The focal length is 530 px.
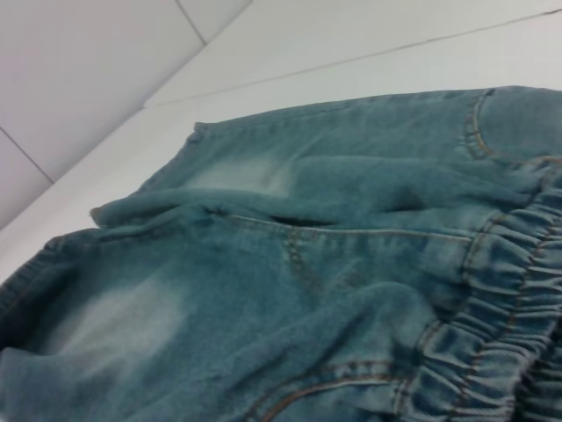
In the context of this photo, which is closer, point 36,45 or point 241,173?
point 241,173

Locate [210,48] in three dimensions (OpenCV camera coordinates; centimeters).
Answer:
(-14.5, -31.1, 101.7)

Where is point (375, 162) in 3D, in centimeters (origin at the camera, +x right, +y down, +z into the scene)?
(5.9, -3.3, 35.2)

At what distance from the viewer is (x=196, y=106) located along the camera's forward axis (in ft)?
2.52

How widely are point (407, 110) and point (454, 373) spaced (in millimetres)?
237

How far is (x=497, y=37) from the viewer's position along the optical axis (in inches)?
17.55

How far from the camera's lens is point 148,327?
0.38 metres

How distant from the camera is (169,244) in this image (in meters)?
0.45

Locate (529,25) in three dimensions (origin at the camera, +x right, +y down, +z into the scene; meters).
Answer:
(0.195, -0.150, 0.431)

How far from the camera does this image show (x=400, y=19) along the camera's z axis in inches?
23.47

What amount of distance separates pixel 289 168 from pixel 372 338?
21.6cm

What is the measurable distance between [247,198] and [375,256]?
0.13 m

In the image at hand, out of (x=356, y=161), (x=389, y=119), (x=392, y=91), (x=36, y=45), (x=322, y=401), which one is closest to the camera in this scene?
(x=322, y=401)

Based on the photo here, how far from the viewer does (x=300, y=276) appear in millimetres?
329

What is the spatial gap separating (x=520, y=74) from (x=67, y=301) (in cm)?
42.2

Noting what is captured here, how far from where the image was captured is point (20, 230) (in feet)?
2.48

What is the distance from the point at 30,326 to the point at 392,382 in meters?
0.38

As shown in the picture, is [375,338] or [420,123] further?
[420,123]

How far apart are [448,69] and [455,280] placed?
24.8cm

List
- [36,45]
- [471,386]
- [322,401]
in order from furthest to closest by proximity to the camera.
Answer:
[36,45], [322,401], [471,386]

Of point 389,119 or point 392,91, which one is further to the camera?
point 392,91

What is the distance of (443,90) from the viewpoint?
1.340 ft

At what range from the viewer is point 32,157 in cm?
87.1
